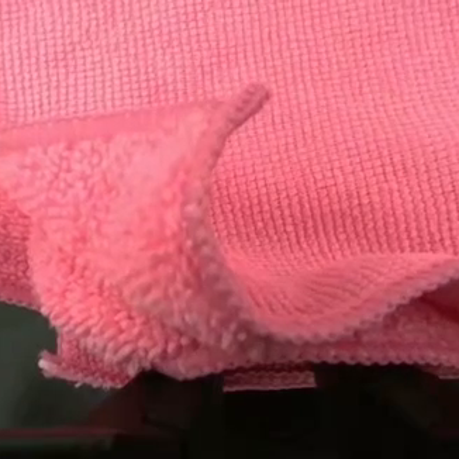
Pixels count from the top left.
[request] Is the pink towel at (x=337, y=183) on the gripper's right or left side?
[reply] right
